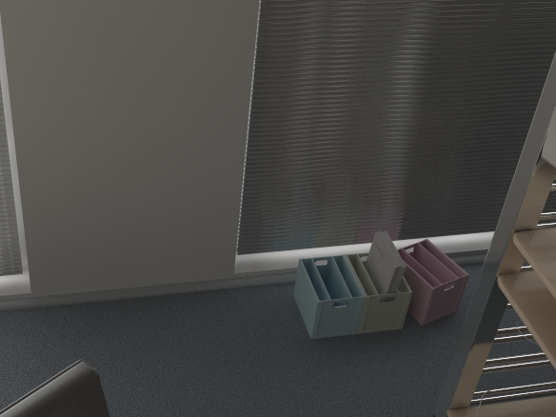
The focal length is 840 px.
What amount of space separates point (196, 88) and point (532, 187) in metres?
1.14

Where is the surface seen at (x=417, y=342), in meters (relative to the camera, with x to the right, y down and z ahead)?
(0.53, 0.51, 3.25)

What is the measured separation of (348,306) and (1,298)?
132cm

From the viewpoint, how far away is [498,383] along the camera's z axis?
313cm

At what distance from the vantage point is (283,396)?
2960 mm

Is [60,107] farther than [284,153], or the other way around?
[284,153]

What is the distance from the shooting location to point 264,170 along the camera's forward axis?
10.5 ft

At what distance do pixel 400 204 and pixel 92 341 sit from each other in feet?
4.42

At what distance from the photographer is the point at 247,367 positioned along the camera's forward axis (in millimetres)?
3048

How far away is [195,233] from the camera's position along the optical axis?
3.20 m

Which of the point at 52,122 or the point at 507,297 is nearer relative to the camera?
the point at 507,297

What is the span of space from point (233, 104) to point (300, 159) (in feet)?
1.38

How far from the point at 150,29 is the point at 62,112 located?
404 mm

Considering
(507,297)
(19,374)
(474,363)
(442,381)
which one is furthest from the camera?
(442,381)

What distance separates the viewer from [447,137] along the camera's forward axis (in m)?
3.33

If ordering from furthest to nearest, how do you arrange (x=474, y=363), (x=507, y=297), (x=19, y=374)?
(x=19, y=374) > (x=474, y=363) > (x=507, y=297)

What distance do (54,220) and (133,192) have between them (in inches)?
11.9

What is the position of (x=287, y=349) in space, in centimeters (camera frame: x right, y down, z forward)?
(4, 53, 314)

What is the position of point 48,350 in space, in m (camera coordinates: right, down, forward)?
(-0.84, 0.52, 3.01)

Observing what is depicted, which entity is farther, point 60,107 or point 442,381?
point 442,381

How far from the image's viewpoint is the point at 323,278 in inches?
133

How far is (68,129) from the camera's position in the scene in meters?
2.79

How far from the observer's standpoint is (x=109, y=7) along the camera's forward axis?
8.44ft
